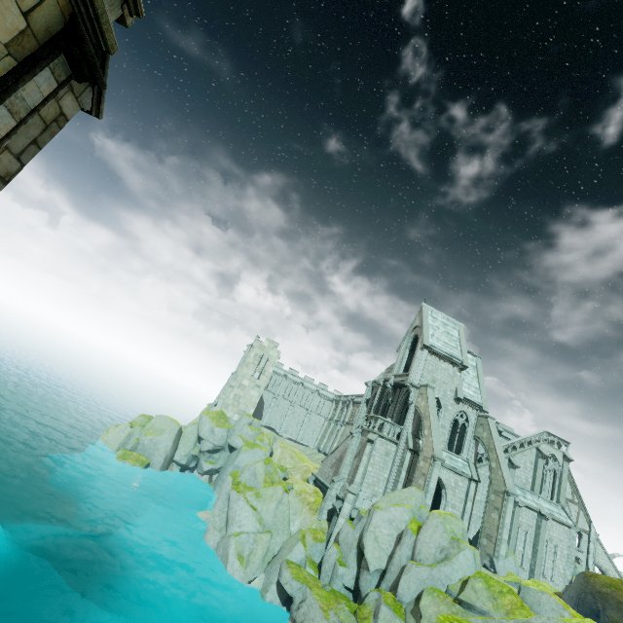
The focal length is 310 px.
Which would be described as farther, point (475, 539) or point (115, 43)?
point (475, 539)

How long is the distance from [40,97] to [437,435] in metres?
28.4

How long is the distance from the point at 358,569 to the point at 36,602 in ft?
58.7

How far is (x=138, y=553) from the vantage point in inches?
930

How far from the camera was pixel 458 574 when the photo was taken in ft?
52.5

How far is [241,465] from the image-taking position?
39.8 meters

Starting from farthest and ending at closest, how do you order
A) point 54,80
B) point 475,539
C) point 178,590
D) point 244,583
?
point 475,539 → point 244,583 → point 178,590 → point 54,80

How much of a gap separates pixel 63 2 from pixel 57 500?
42379 millimetres

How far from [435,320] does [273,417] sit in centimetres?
3885

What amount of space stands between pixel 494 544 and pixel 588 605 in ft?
19.9

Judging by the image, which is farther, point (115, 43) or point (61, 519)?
point (61, 519)

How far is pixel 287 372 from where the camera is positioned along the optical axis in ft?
209

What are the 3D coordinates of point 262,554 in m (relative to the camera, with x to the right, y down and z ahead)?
(-3.76, 18.55, 23.80)

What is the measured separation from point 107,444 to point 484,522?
4101 cm

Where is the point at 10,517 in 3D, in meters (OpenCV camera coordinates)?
(-24.51, 16.75, 25.34)

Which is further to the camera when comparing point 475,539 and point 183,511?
point 183,511

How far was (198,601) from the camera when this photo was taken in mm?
20562

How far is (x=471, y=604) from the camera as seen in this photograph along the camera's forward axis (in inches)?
560

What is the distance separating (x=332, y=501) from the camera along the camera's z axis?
28.3 m

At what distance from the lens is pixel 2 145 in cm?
482

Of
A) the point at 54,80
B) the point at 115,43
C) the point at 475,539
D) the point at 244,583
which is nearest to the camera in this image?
the point at 54,80

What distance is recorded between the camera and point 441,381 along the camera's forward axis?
31109mm

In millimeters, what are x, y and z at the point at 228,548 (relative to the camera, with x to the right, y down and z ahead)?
(-6291, 17918, 23547)
